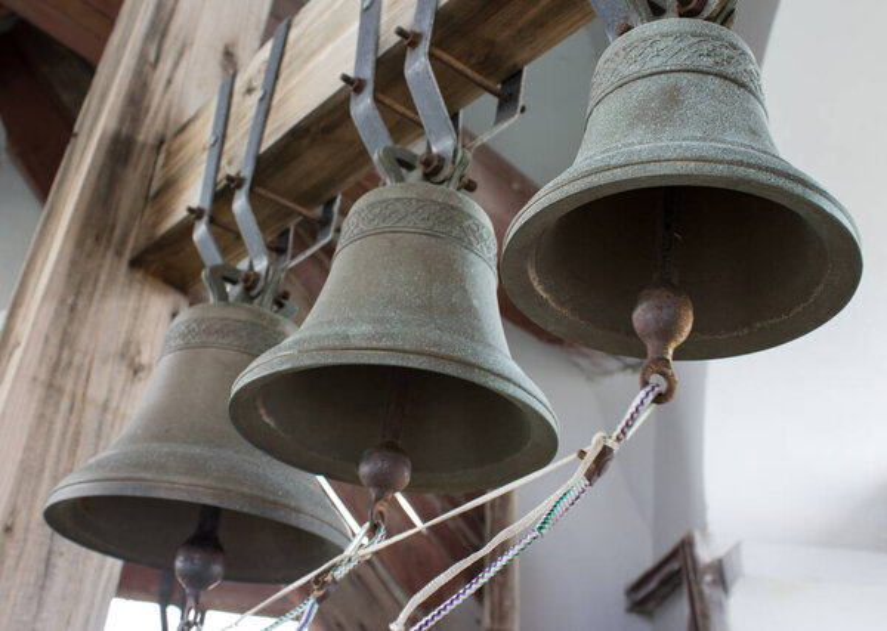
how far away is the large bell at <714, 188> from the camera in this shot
The camera is 1.86 m from the large bell at <714, 188>.
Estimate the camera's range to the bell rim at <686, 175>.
The depth is 1.54 m.
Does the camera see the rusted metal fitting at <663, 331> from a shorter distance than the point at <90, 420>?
yes
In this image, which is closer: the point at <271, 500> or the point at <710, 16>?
The point at <710, 16> is nearer the lens.
